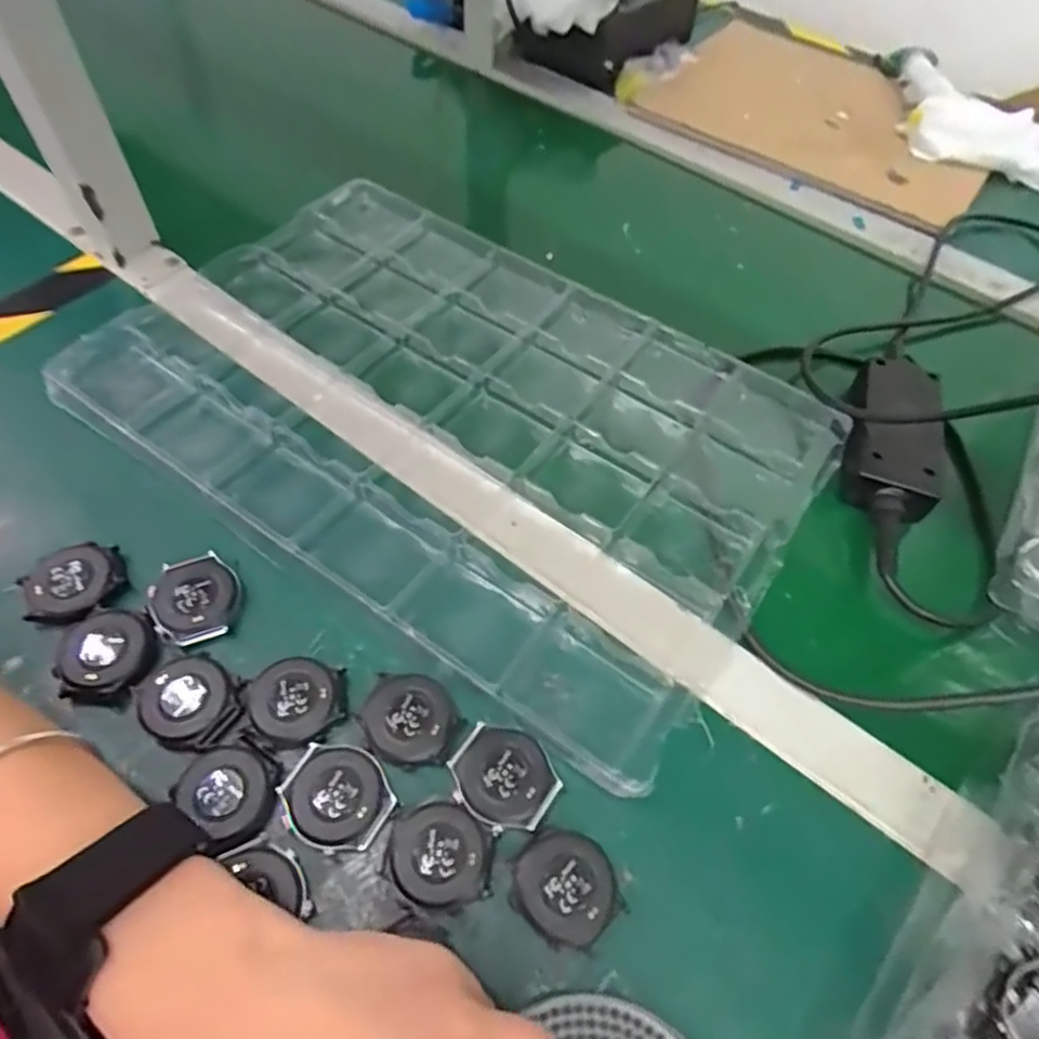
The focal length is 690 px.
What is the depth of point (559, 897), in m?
0.305
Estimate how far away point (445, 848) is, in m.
0.308
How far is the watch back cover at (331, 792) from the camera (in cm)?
32.5
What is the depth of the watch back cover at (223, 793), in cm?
31.7
